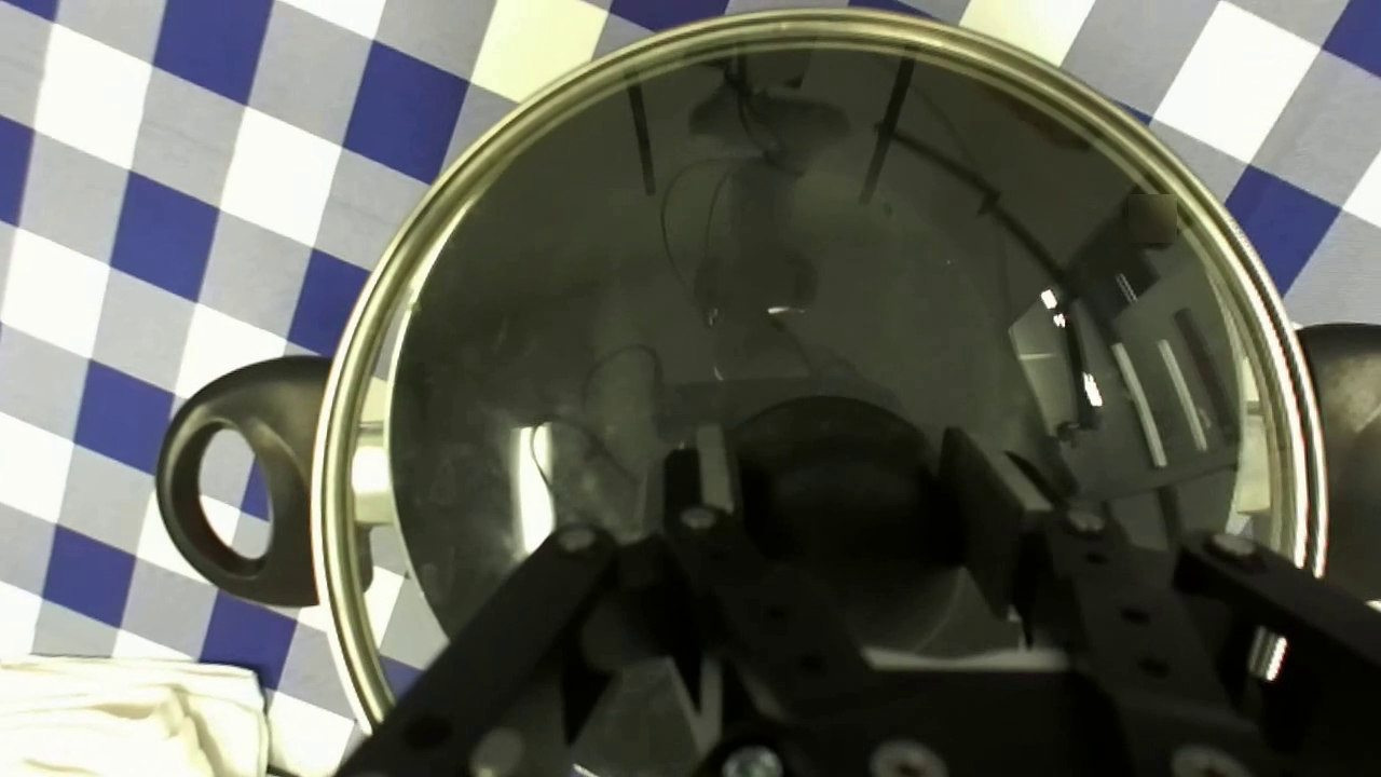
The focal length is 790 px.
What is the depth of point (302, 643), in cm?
38.9
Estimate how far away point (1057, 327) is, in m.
0.209
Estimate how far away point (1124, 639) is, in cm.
9.2
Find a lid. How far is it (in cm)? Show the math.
Position in the image: (817, 203)
Edge pixels: (328, 407), (1252, 254)
Apparent span = √((1252 − 328)² + (407 − 254)²) = 937 px
True span ≈ 23.8 cm
Depth = focal length × true span ÷ apparent span = 790 × 23.8 ÷ 937 = 20.1 cm
